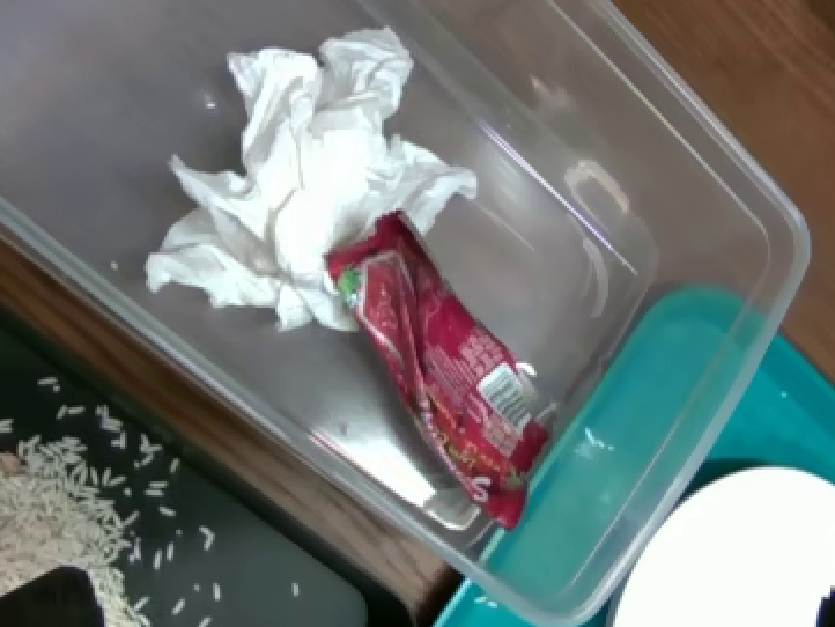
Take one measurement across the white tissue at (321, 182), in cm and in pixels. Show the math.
Physical span ≈ 12.3 cm
Opposite edges: (279, 321), (368, 31)
Span in pixels = sqrt((368 - 279)^2 + (321 - 31)^2) = 303 px
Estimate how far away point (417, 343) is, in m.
0.293
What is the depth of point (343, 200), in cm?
27.8
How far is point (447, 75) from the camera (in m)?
0.348
